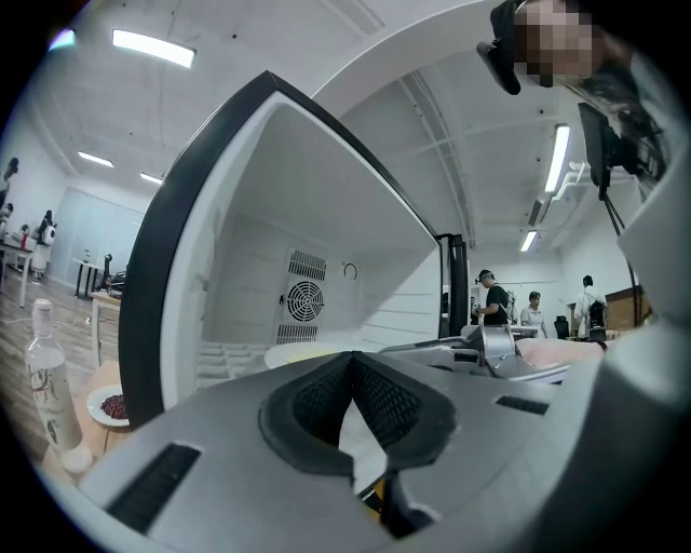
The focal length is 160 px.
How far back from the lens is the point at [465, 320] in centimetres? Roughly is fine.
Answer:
28 centimetres
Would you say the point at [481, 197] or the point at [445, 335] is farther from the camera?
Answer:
The point at [481, 197]
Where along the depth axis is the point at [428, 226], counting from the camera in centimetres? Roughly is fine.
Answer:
28 centimetres
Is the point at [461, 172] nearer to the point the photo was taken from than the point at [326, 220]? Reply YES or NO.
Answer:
NO
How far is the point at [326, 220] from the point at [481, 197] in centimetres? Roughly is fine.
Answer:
386 centimetres
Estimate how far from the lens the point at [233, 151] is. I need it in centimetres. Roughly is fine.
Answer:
7 centimetres
